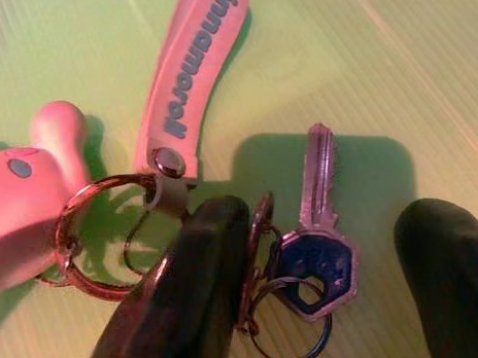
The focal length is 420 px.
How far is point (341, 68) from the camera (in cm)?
12.9
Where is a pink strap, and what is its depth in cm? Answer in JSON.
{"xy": [186, 68], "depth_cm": 11.9}
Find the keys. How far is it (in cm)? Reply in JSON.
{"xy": [316, 243], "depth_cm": 10.2}
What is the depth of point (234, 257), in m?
0.091
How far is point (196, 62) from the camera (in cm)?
12.1
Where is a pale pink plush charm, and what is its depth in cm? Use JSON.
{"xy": [11, 198], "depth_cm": 9.5}
